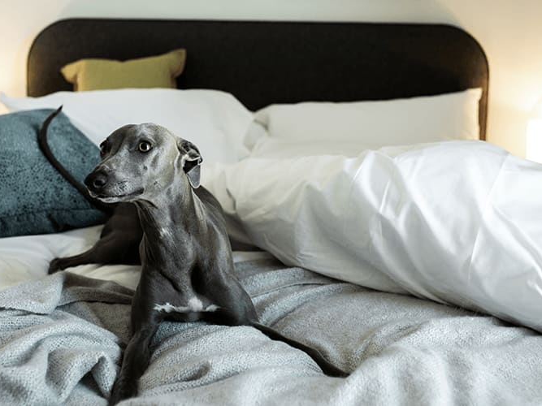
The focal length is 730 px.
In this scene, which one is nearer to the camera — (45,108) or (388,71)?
(45,108)

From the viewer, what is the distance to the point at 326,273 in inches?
66.2

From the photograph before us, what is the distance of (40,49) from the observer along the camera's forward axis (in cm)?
295

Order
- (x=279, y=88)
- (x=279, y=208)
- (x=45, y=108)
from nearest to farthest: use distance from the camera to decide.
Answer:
(x=279, y=208) < (x=45, y=108) < (x=279, y=88)

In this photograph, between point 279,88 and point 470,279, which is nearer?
point 470,279

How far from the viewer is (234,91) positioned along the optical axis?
9.80ft

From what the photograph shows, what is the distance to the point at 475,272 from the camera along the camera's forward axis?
54.3 inches

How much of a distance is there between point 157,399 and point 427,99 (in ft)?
6.78

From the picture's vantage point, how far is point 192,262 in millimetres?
1423

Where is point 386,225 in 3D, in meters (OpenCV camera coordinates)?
(0.24, 0.05, 1.50)

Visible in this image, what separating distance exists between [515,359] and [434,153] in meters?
0.52

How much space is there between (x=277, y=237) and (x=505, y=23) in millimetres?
1862

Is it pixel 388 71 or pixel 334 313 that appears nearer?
pixel 334 313

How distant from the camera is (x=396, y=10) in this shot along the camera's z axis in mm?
3128

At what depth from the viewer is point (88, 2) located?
3046mm

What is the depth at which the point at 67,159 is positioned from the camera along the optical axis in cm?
206

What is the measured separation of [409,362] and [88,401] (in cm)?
50

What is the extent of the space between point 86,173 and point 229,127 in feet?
2.25

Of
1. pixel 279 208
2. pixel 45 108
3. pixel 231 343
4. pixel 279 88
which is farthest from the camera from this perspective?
pixel 279 88

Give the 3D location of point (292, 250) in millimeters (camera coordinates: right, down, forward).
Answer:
(50, 111, 1721)

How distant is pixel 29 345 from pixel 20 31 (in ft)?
7.16

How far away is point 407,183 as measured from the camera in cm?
150

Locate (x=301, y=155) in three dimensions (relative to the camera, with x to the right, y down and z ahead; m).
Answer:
(0.10, -0.15, 2.38)
